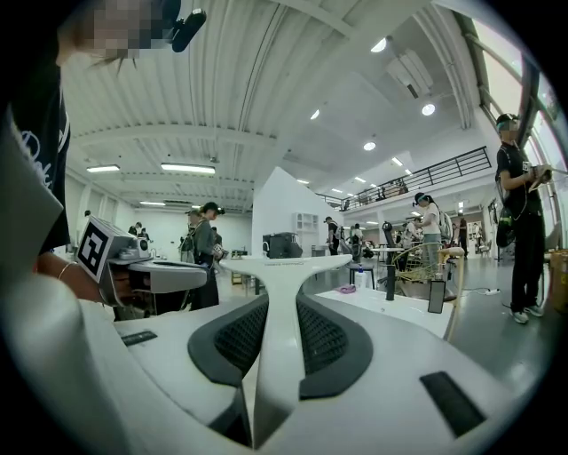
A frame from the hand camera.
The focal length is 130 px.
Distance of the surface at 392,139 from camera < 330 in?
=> Yes.
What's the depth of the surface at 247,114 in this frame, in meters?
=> About 1.542 m.
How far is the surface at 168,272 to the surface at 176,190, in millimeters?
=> I'd say 5410 mm.
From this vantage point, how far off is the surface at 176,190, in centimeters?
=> Estimated at 387.5 cm.
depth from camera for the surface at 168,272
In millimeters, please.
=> 131 mm, roughly.
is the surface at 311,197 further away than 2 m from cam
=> Yes.
